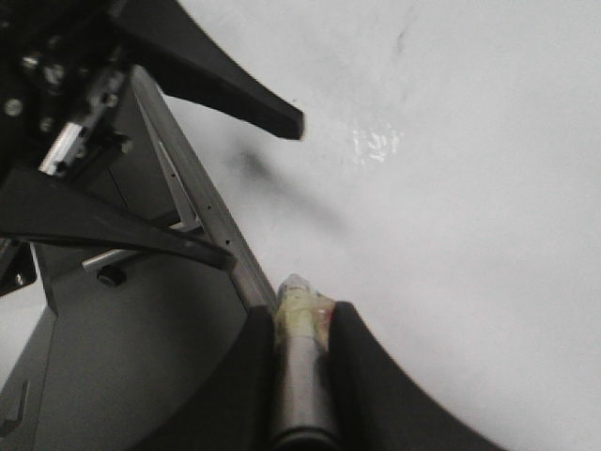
**depth from camera for the barrel at (301,385)
Use millimeters.**
Around 89 millimeters

**depth from camera for point (528,165)
Use millimeters.**
Around 191 millimeters

**depth from camera for point (337,137)
Use millimeters.**
Around 259 millimeters

**depth from camera for point (439,205)
Use millimeters.**
Around 212 millimeters

**depth from camera for point (106,237)
Use millimeters.**
Around 144 millimeters

